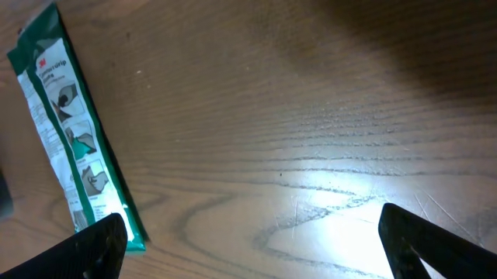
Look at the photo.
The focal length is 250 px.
Operator: where's the green packet from the tool tip, lateral vertical and depth
Round it.
Robot: 24 cm left, then 4 cm up, then 24 cm forward
Operator: Which side would I find the barcode near (80,218) on relative to my fingers, left or right?
Robot: left
Operator: How far forward must the end effector still travel before its fingertips draw level with the barcode near (80,218)? Round it.
Robot: 19 cm
